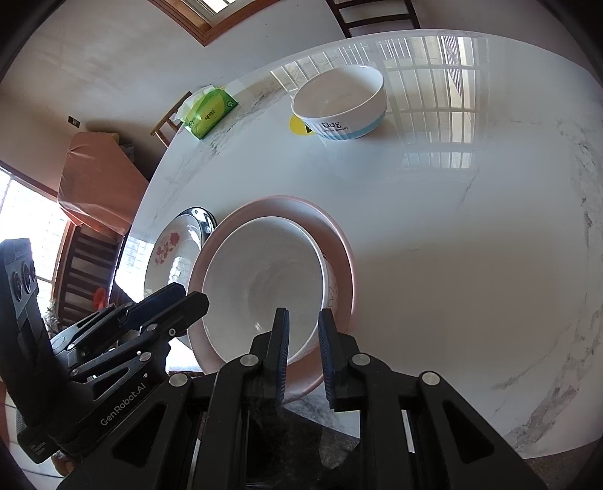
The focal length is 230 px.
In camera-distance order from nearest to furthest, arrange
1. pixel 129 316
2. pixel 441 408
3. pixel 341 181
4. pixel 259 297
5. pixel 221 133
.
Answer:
pixel 441 408
pixel 129 316
pixel 259 297
pixel 341 181
pixel 221 133

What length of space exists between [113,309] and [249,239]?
0.120 metres

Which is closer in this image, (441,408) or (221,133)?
(441,408)

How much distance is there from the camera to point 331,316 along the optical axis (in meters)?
0.110

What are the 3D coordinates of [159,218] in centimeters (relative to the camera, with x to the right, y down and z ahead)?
(-32.5, -8.7, 45.8)

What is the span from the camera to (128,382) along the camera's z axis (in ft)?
0.217

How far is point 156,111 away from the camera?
4.190 feet

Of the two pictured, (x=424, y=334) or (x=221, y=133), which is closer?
(x=424, y=334)

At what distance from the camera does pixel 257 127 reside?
36.7cm

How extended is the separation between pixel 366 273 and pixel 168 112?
163.1cm

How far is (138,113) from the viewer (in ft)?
4.169

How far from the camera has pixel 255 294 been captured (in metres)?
0.194

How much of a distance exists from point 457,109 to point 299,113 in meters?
0.197

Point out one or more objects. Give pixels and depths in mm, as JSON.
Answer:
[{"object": "white bowl", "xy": [264, 287], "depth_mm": 195}, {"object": "wider pink bowl", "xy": [339, 241], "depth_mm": 137}]

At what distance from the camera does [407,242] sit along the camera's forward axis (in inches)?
7.39

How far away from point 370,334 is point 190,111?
59.6cm

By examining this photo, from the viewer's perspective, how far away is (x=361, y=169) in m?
0.234

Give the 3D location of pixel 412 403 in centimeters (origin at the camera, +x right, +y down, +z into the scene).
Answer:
(3.9, 5.1, 6.2)
